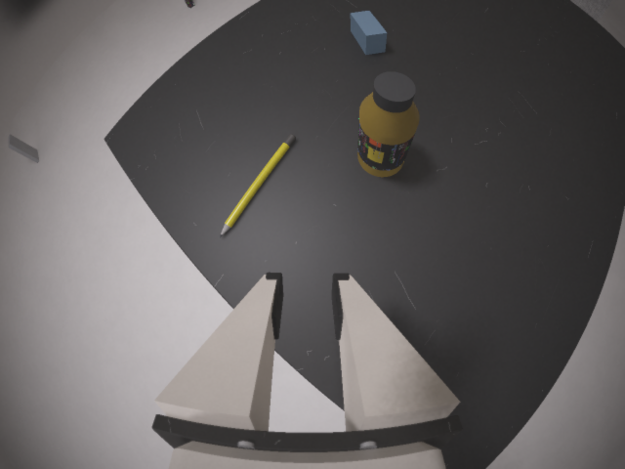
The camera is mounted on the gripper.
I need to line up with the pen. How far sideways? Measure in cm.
left: 5.0

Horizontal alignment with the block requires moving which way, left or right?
right

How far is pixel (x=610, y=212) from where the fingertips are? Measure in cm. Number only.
42.2

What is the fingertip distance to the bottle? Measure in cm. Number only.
12.9

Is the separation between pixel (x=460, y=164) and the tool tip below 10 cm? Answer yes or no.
No.

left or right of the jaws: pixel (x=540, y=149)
right

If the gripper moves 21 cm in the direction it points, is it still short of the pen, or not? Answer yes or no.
No.

